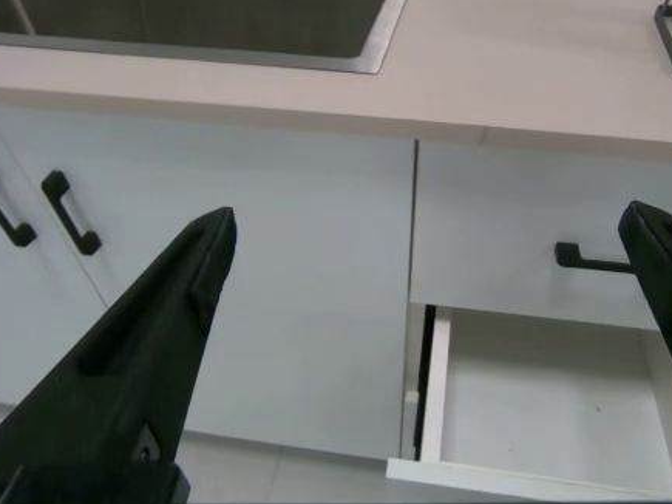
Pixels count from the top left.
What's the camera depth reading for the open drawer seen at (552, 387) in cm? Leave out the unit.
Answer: 62.1
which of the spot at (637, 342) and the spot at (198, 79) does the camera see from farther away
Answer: spot at (637, 342)
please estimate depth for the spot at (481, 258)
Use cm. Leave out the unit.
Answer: 46.0
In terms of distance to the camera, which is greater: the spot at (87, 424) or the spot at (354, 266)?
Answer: spot at (354, 266)
